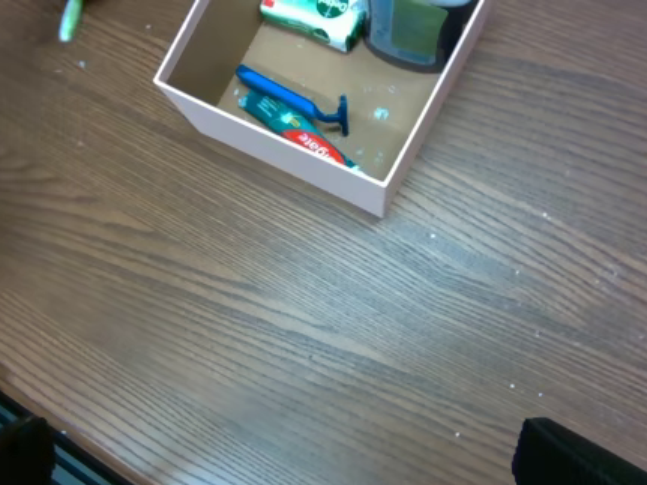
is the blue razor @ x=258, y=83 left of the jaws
yes
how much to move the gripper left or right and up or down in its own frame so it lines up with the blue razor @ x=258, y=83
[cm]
left: 1.8 cm / up: 4.2 cm
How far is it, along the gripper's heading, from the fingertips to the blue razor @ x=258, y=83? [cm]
about 37.9 cm
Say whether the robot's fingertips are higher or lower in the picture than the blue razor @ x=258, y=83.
lower
